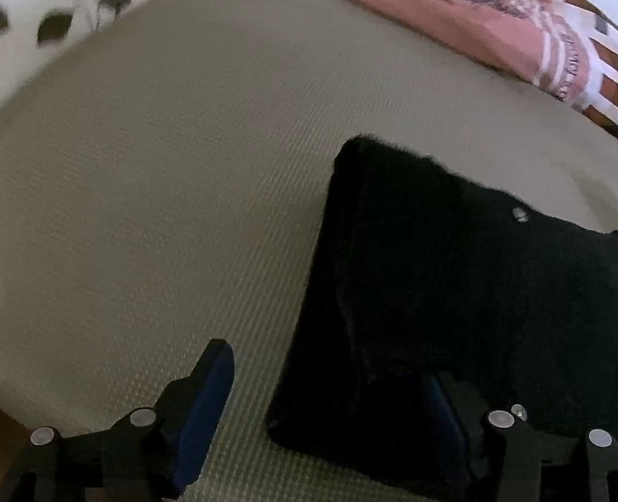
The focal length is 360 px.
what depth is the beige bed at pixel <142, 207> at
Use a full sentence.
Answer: Looking through the camera, the beige bed at pixel <142, 207> is about 19.6 cm away.
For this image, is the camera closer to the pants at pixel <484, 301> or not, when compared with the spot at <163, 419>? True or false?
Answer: false
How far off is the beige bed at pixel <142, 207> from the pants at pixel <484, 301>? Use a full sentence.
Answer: The Euclidean distance from the pants at pixel <484, 301> to the beige bed at pixel <142, 207> measures 19.1 cm.
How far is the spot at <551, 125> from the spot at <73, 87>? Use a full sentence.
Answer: The real-world distance between the spot at <551, 125> and the spot at <73, 87> is approximately 50.4 cm.
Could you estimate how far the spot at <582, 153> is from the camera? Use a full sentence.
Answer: Along the camera's viewing axis, the spot at <582, 153> is 32.7 cm out.
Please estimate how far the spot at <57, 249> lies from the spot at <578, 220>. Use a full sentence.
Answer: Between the spot at <57, 249> and the spot at <578, 220>, the distance is 39.3 cm.
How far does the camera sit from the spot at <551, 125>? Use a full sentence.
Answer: Seen from the camera, the spot at <551, 125> lies at a depth of 34.4 cm.
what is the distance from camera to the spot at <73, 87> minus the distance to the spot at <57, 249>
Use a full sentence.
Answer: The depth of the spot at <73, 87> exceeds that of the spot at <57, 249> by 7.1 cm.
